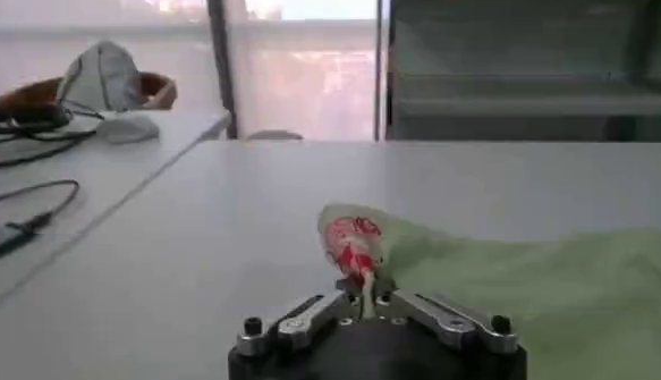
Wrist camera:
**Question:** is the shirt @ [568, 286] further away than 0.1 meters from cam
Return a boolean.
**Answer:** True

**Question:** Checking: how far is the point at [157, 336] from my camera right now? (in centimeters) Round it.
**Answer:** 26 centimeters.

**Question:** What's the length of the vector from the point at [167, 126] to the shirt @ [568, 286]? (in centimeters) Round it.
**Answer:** 69 centimeters.

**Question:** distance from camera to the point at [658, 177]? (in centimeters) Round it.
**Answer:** 46 centimeters.

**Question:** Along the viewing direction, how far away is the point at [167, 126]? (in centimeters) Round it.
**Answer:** 72 centimeters.

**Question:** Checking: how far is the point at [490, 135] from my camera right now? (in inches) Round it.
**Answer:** 58 inches.

